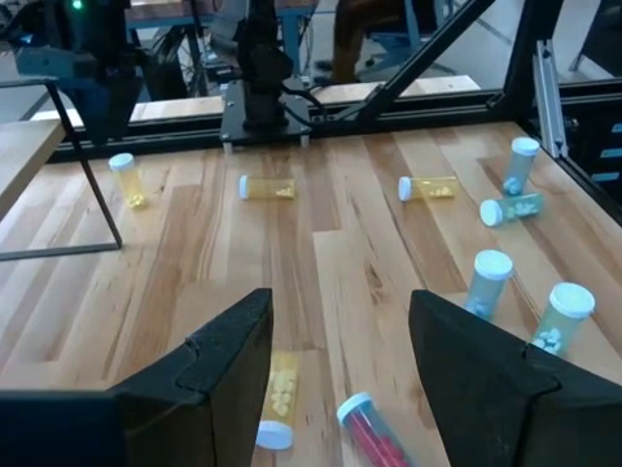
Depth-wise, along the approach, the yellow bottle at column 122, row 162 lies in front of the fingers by thirty-six centimetres.
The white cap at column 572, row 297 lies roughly twenty-four centimetres from the fingertips.
